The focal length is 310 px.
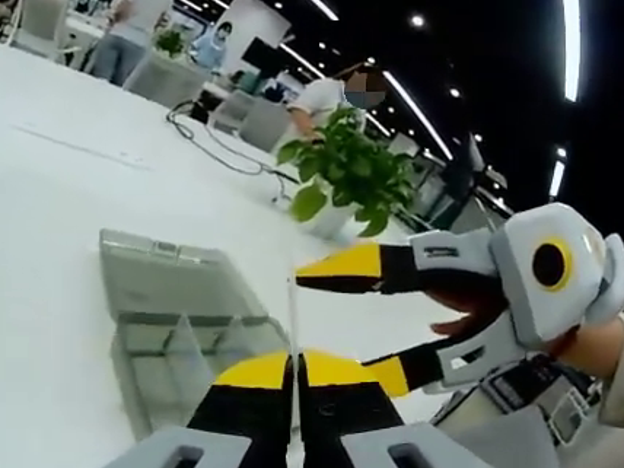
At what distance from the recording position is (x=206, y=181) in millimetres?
617

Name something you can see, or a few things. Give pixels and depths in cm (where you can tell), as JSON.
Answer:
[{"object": "divider", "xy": [292, 312]}, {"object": "box", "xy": [169, 292], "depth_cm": 26.2}]

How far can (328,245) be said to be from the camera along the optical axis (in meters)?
0.757

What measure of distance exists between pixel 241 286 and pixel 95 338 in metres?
0.174

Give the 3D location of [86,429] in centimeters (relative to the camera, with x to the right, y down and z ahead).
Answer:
(-14.3, 13.2, 12.9)

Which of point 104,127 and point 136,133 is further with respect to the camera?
point 136,133

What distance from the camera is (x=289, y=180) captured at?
3.612ft

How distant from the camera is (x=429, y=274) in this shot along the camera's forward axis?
0.536ft

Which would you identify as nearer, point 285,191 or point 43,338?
point 43,338

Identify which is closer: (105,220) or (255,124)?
(105,220)

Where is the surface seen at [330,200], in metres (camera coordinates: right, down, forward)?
(0.043, -0.079, 0.722)

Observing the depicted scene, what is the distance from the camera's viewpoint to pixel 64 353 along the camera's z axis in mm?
161

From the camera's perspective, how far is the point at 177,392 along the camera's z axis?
0.673ft

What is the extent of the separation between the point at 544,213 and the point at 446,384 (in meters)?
0.102

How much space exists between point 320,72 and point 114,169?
5.781 meters

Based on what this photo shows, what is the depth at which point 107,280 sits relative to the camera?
0.217 m

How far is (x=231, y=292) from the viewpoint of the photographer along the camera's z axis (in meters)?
0.324

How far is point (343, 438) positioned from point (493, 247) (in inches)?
6.18
